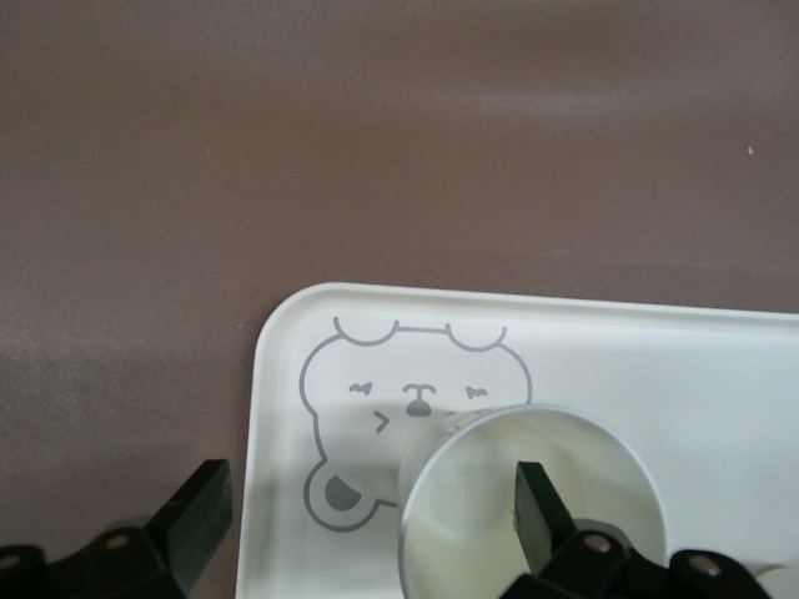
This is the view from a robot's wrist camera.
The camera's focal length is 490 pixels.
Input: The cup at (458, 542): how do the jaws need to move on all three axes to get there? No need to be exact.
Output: Right: 3 centimeters, down: 4 centimeters and forward: 4 centimeters.
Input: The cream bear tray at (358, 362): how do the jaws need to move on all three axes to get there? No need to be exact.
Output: Left: 1 centimeter, up: 3 centimeters and forward: 5 centimeters.
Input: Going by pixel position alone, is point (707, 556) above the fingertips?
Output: No.
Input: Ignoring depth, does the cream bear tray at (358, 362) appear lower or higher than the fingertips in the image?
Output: The cream bear tray at (358, 362) is higher in the image.
